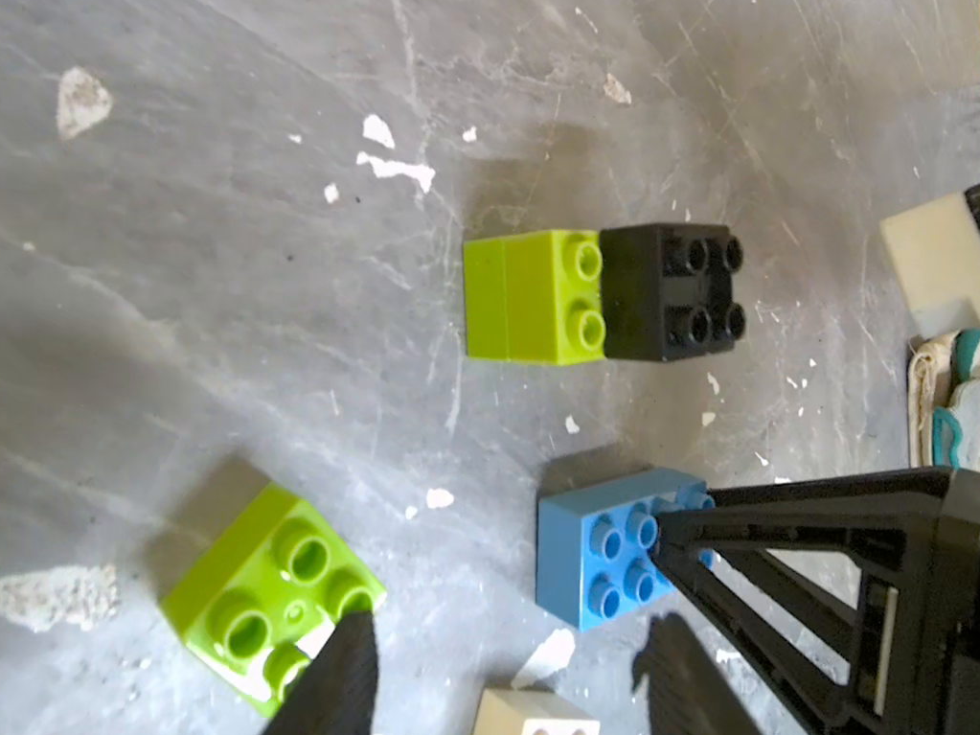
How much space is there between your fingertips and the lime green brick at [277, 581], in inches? About 2.3 in from the lime green brick at [277, 581].
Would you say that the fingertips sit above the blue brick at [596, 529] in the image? No.
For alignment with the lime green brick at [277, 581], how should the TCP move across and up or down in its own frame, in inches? To center the lime green brick at [277, 581] on the tool axis, the gripper moves 1.8 in to the left and 0.8 in down.
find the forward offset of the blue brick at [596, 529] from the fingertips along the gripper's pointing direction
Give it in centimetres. About 7.7 cm.
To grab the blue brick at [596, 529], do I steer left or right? Right, judging by the image.
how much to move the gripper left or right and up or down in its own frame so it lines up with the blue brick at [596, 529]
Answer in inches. To line the gripper up with the blue brick at [596, 529] in its own frame, it should move 1.1 in to the right and 2.3 in down.
